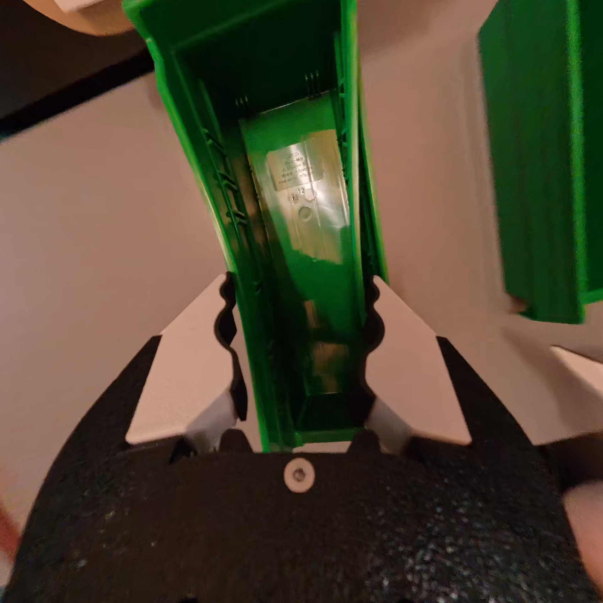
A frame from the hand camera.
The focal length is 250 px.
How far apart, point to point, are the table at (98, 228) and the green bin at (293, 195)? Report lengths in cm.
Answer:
Close to 26.2 centimeters.
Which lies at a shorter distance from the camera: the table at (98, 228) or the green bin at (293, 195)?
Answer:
The green bin is closer.
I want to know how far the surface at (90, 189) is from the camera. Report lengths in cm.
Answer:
29.4 centimeters from the camera.
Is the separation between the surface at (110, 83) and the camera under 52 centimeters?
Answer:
Yes.
